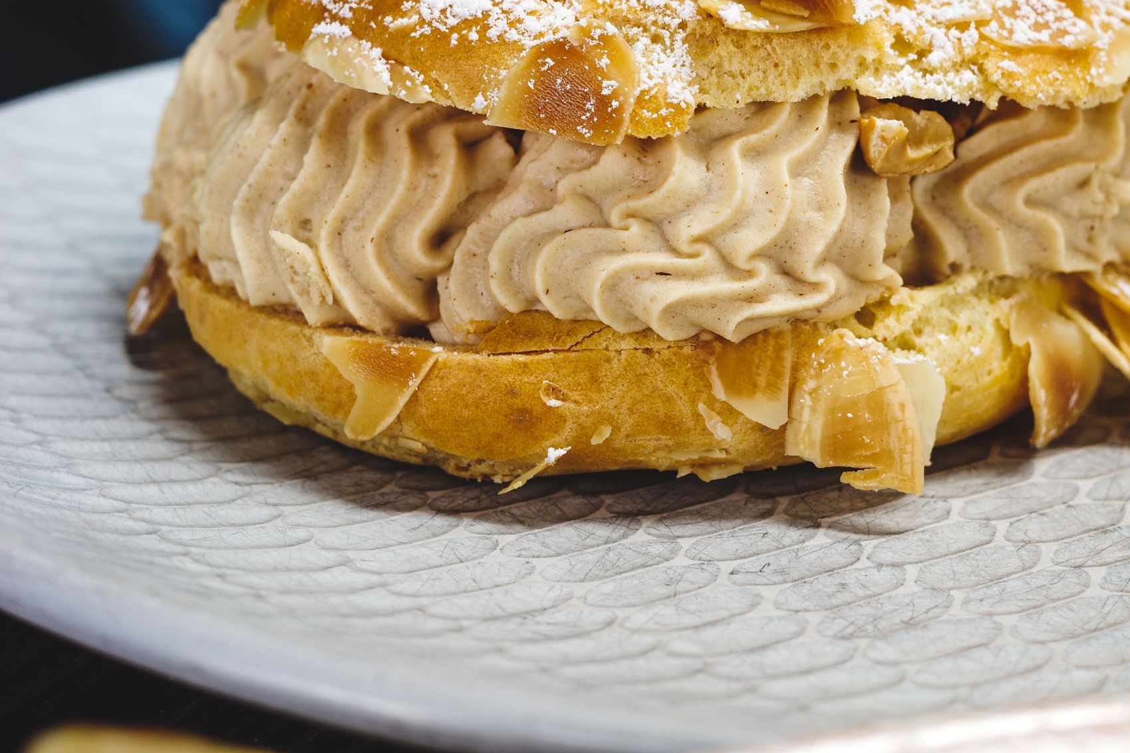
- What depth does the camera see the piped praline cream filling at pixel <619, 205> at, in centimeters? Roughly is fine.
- approx. 24 centimeters
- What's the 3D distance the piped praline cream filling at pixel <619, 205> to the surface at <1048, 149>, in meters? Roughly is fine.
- approx. 0.05 meters
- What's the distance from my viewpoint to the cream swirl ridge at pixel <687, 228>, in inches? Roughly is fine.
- approx. 10 inches
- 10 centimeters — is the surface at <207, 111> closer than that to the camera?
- no
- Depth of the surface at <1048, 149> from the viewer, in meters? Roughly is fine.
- approx. 0.26 meters
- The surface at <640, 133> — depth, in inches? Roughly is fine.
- approx. 9 inches
